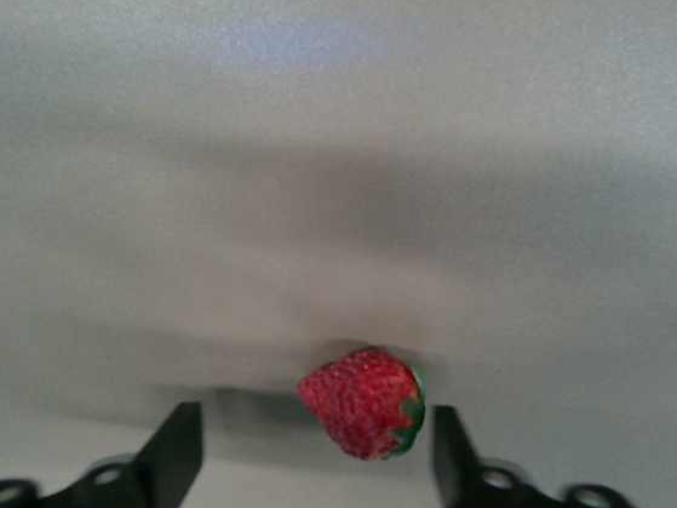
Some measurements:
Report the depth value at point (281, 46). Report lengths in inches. 4.8in
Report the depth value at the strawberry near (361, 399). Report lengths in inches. 5.3in
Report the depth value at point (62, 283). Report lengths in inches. 5.7in
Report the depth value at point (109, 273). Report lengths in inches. 5.7in
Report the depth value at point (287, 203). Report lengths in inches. 5.4in
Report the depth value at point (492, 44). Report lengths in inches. 4.7in
